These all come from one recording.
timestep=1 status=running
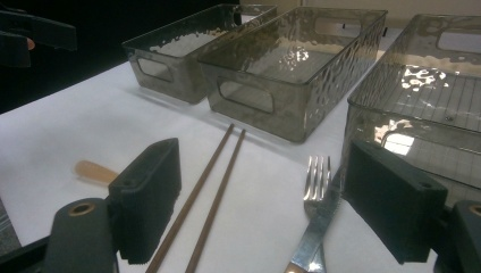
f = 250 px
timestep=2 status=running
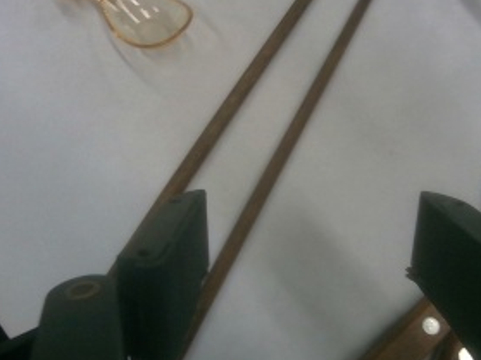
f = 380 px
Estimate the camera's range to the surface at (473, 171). 14.5 cm
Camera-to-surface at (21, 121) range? 15.3 cm
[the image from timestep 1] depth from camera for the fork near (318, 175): 24.4 cm
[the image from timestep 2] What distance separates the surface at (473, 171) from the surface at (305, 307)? 8.8 cm
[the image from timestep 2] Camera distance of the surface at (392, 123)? 14.9 cm
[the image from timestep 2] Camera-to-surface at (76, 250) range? 14.3 cm
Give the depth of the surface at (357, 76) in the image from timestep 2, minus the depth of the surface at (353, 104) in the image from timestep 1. -4.6 cm
